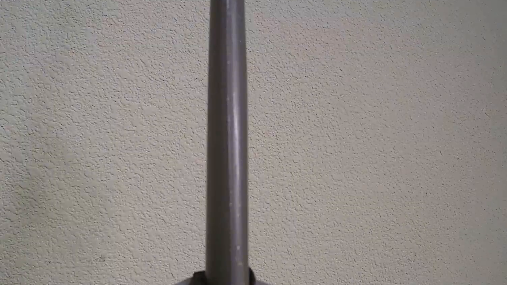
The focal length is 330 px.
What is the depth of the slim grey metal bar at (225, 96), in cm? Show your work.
Real span ≈ 1.4 cm
Opposite edges: (207, 96), (247, 96)
Span in the image = 247 − 207 = 40 px
Distance = focal length × real span ÷ span in the image = 330 × 1.4 ÷ 40 = 11.5 cm
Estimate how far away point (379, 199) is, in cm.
37.7
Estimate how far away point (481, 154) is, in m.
0.442
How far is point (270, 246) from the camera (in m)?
0.331
